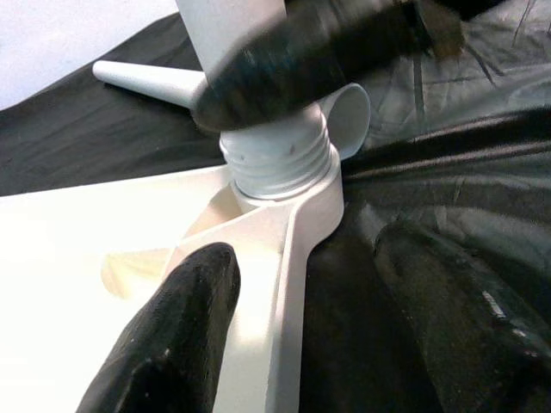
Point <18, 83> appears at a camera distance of twenty inches.
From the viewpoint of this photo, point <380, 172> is eight inches away.
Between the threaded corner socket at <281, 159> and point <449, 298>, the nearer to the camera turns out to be point <449, 298>.
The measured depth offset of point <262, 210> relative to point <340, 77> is two inches.
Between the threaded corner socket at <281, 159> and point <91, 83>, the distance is fifteen inches.
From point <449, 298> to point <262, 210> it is three inches.
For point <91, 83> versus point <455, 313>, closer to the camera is point <455, 313>.
